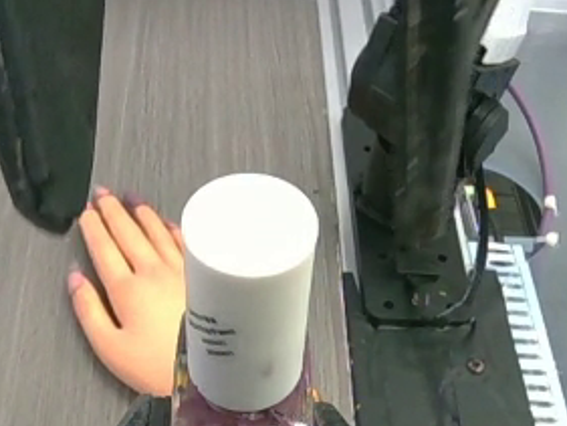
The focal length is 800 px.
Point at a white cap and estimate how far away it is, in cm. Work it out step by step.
Position in the image: (247, 223)
Edges: (186, 292), (309, 292)
Apparent size = 309 − 186 = 123 px
True size ≈ 1.4 cm
Distance = focal length × true size / apparent size = 800 × 1.4 / 123 = 9.1 cm
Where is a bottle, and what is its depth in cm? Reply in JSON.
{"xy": [243, 386], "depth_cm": 10.0}
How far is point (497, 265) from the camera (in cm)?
53.4
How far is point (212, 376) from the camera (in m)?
0.10
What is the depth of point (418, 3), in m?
0.09
